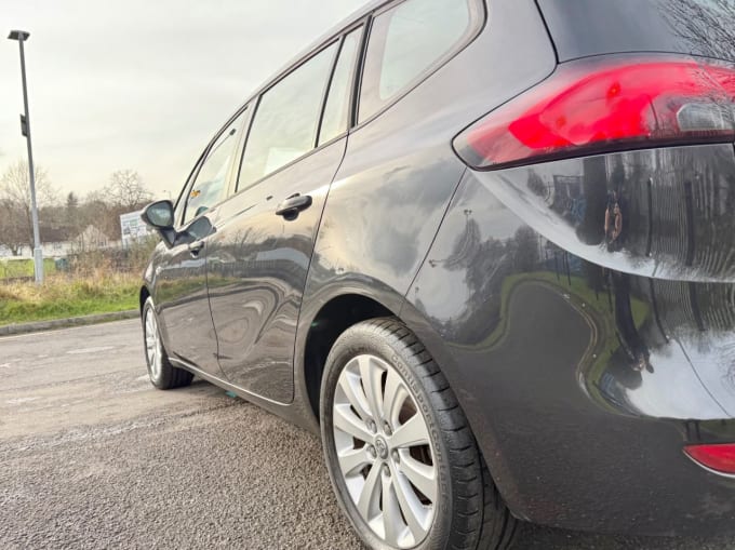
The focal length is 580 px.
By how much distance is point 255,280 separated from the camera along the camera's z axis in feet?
7.48

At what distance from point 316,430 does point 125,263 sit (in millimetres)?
17128

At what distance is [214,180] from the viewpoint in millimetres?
3338

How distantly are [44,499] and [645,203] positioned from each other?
245 centimetres

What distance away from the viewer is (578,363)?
3.91 feet

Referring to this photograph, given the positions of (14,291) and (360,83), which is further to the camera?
(14,291)

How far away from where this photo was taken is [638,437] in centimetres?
115

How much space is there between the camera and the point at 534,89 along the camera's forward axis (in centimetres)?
130

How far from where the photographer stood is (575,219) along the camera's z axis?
1199 mm

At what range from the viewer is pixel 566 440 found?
123 cm

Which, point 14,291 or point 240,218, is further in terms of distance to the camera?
point 14,291

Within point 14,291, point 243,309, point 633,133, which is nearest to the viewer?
point 633,133

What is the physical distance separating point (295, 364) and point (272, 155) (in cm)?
102

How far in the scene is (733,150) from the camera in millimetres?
1178

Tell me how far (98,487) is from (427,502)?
1.58 metres

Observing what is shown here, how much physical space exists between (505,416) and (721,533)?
479 millimetres

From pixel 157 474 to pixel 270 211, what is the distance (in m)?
1.27

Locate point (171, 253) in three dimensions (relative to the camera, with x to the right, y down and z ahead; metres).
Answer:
(-1.20, -0.13, 3.58)

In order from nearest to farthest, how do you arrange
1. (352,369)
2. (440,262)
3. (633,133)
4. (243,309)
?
(633,133), (440,262), (352,369), (243,309)

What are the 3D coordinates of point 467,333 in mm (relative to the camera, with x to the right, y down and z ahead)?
(229, 134, 1341)

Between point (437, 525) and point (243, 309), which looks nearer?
point (437, 525)

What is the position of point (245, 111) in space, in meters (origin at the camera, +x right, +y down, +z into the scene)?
(-0.64, -0.85, 3.06)

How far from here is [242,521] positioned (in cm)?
205
